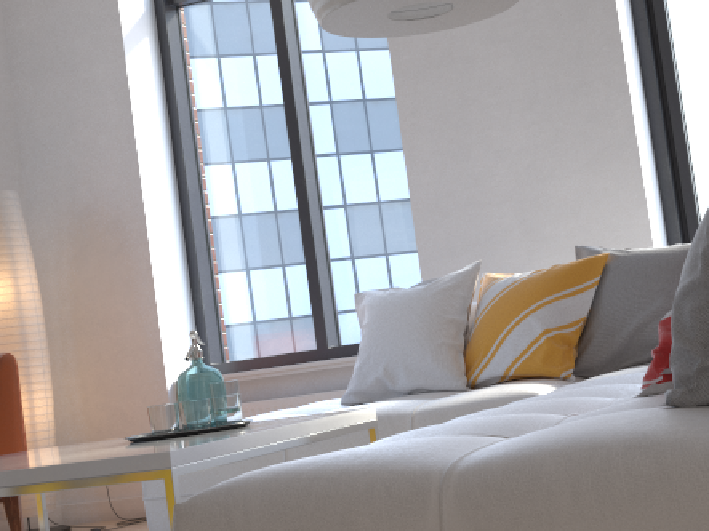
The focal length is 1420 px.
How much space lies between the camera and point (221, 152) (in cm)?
697

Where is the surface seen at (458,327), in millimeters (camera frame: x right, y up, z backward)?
(354, -210, -4834)

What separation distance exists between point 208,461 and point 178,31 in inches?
176

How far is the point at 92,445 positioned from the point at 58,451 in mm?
156

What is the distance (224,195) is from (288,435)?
12.5 feet

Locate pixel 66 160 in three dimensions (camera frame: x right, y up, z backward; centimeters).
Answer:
(-137, 50, -677)

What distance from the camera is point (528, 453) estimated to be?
6.07 feet

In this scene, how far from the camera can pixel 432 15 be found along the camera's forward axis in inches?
159

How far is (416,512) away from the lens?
185cm

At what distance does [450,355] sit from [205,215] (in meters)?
2.55

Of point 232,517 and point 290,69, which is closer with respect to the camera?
point 232,517

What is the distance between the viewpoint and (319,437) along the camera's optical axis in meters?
3.42

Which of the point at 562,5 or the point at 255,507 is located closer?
the point at 255,507

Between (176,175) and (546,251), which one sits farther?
(176,175)

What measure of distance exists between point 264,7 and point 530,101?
1.64 meters

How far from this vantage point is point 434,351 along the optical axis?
15.6ft

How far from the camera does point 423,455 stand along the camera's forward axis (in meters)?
1.97

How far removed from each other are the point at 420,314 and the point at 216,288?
2313 mm

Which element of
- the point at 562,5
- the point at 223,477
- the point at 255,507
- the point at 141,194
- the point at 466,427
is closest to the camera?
the point at 255,507

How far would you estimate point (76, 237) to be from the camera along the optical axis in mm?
6737

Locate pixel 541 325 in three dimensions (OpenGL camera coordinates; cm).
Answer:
(60, -19, -458)

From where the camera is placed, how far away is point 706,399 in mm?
2008

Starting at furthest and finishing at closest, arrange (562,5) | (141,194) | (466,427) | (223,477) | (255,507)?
1. (141,194)
2. (562,5)
3. (223,477)
4. (466,427)
5. (255,507)
